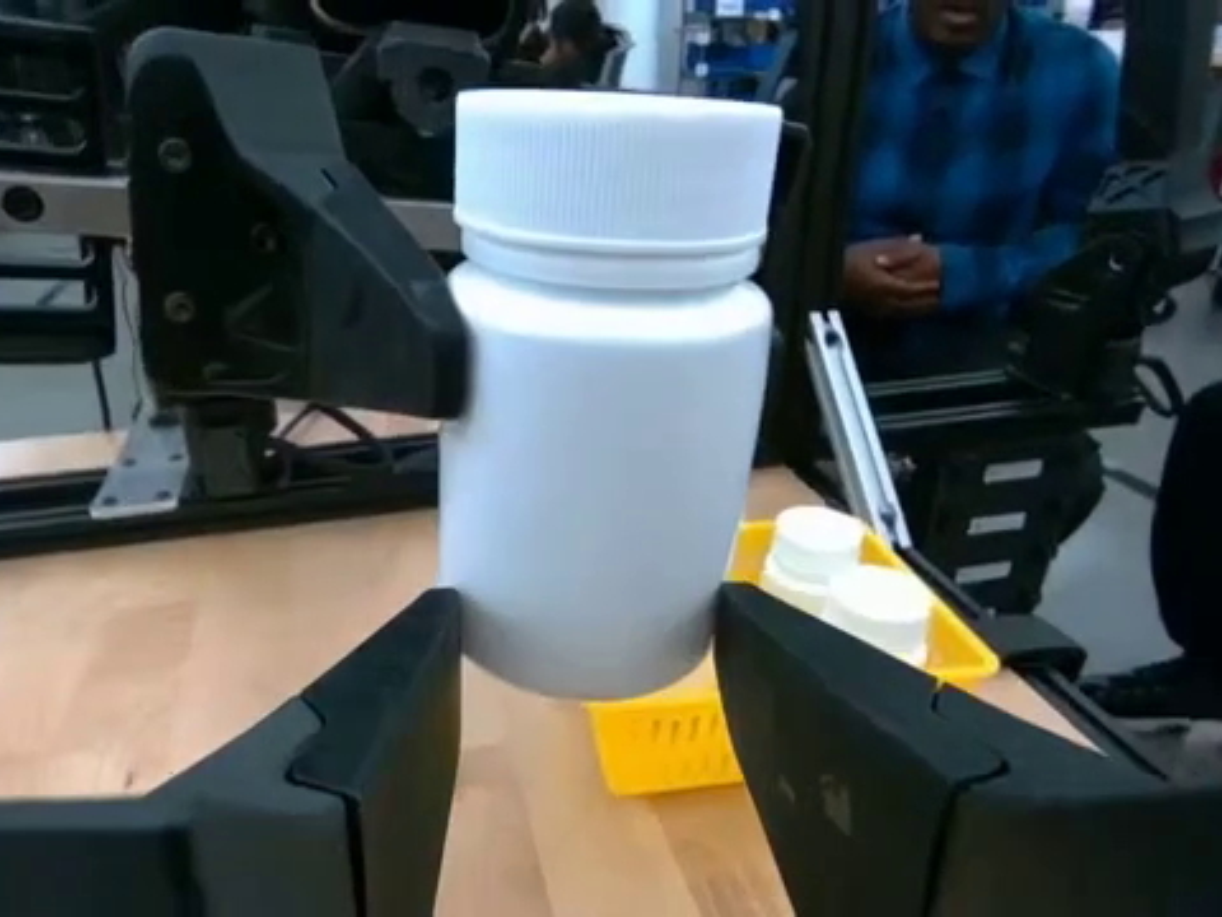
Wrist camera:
An instruction says 'move ___ from the cap at pixel (614, 174) to reach the pill bottle at pixel (882, 599)' in the camera's view. Which word would make it wrong, right or left?
Options: right | left
left

If I tell someone standing where the camera is to look left of the cap at pixel (614, 174) to find the pill bottle at pixel (882, 599), is that correct advice?
Options: yes | no
no

